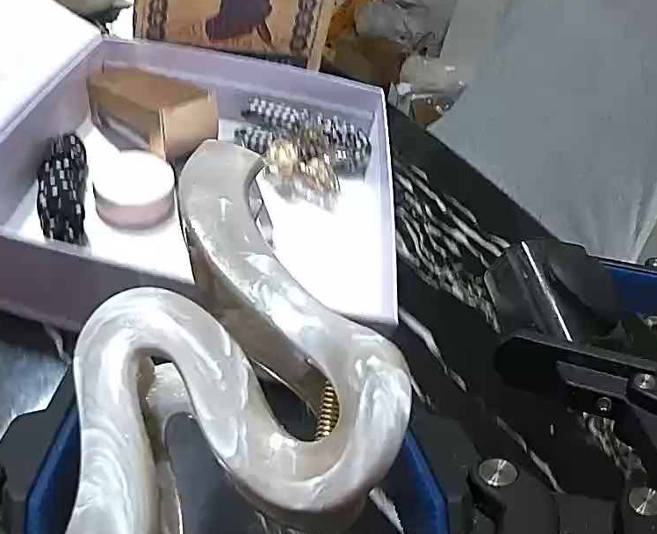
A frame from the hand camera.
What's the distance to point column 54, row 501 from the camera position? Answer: 7.2cm
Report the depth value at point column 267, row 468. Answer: 8.4cm
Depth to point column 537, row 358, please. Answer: 15.2cm
